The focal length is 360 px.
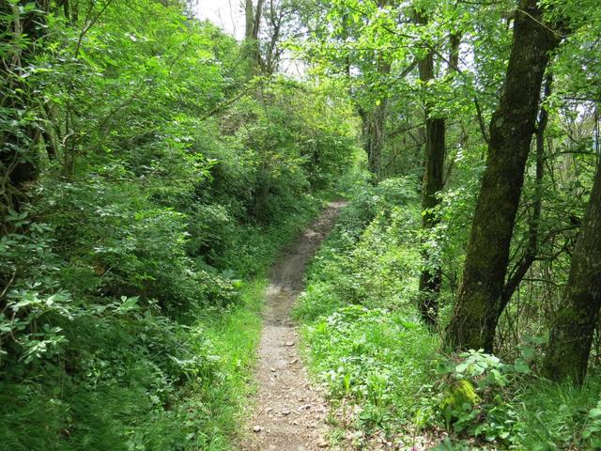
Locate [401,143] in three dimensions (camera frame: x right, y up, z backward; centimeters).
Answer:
(710, 578, -2558)

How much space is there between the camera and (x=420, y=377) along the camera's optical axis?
14.2 feet

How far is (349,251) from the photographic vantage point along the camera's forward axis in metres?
12.4

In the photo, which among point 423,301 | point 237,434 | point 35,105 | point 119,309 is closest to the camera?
point 119,309

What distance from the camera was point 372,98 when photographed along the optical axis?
6207 millimetres

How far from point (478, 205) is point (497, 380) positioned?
74.7 inches

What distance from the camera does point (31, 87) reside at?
9.76 ft

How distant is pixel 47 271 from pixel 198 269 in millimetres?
6907

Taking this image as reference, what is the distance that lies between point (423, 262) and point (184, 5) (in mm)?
14071

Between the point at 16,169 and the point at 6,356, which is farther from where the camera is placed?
the point at 16,169

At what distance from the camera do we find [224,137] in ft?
36.9

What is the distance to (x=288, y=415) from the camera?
4.89 metres

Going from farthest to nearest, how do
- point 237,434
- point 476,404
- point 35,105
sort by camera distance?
point 237,434
point 476,404
point 35,105

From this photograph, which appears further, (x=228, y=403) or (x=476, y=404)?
(x=228, y=403)

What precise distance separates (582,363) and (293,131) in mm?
12758

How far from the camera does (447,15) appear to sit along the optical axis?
16.6 feet

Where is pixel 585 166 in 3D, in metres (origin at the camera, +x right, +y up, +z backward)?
(3.74, 0.77, -4.77)

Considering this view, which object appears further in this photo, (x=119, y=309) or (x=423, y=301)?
(x=423, y=301)

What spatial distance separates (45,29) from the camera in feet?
11.1

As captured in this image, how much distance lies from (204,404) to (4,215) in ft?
10.2

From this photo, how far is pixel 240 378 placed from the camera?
5.61 metres

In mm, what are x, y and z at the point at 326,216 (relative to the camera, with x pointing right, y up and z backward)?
(1450, 501, -20406)

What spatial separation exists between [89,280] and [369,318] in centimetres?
505
